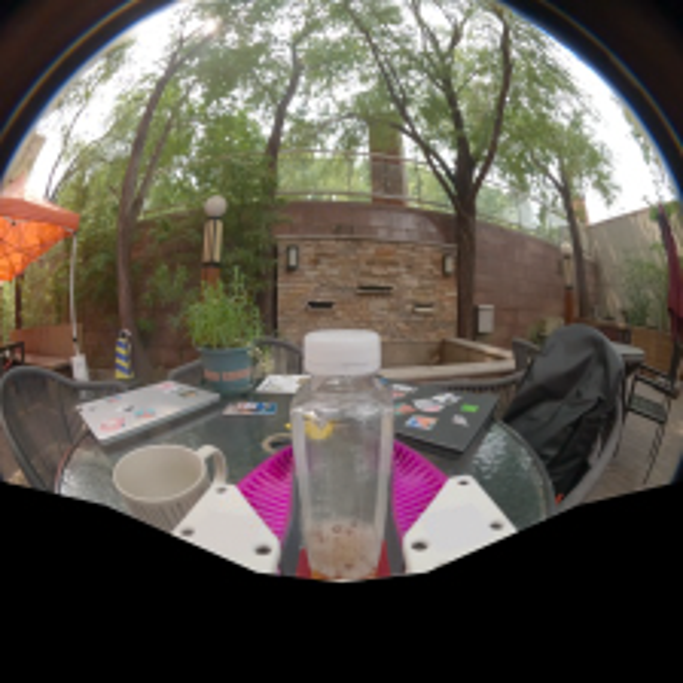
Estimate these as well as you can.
Prompt: The spot at 498,321 and the spot at 468,413: which of them is farther from the lens?
Response: The spot at 498,321.

Prompt: hey which is further back, the spot at 346,306 or the cluttered patio table at 248,434
Response: The spot at 346,306.

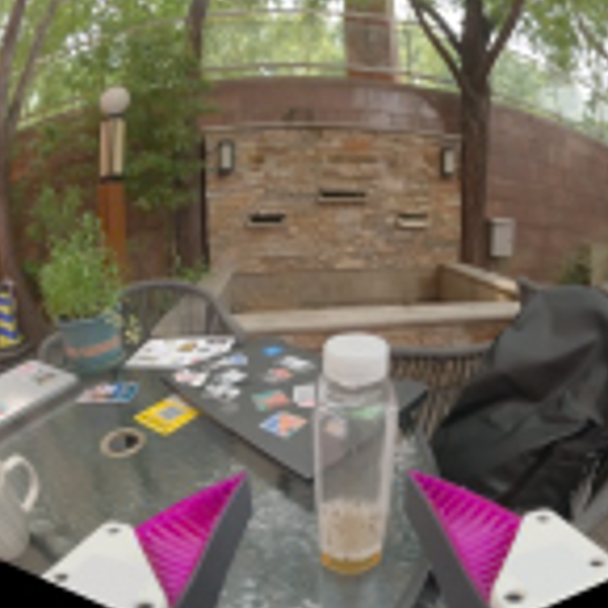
Prompt: The spot at 316,153 and the spot at 215,375: which of them is farther from the lens?
Response: The spot at 316,153.

Prompt: hey which is further back, the spot at 463,174 or the spot at 379,589
Response: The spot at 463,174.

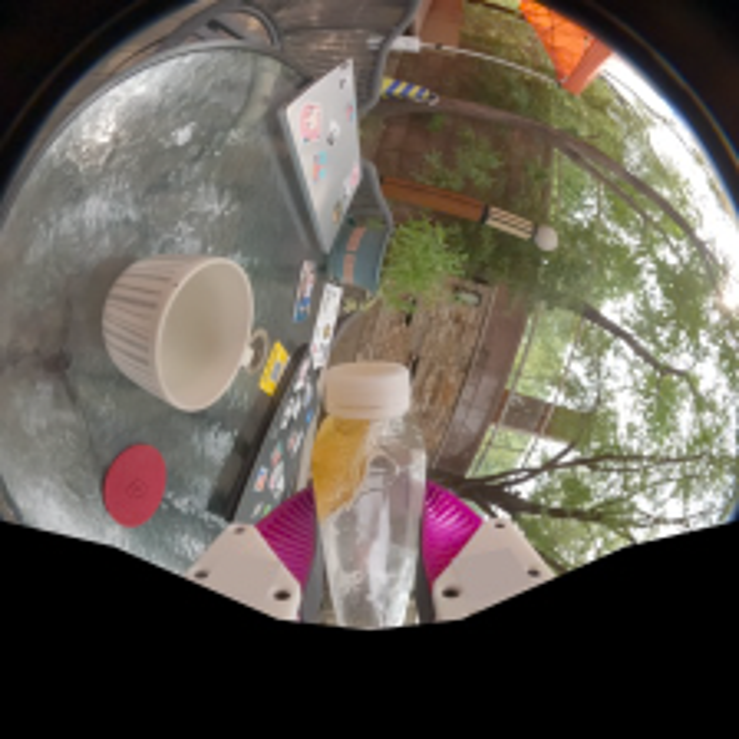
Prompt: The spot at 176,232 and the spot at 229,229: which of them is farther from the lens?
Response: The spot at 229,229.

Prompt: hey which is further back, the spot at 288,456 or the round red lid at 140,486
Response: The spot at 288,456.

